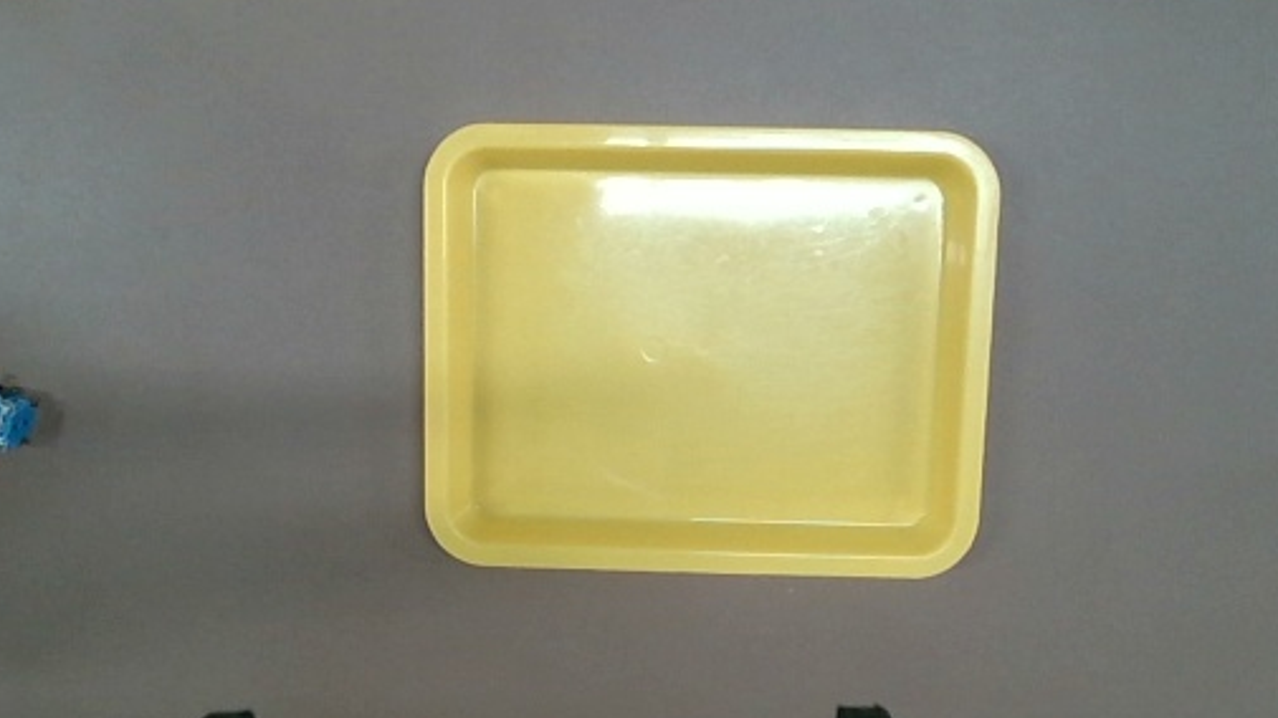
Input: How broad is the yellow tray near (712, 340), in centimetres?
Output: roughly 33.1 centimetres
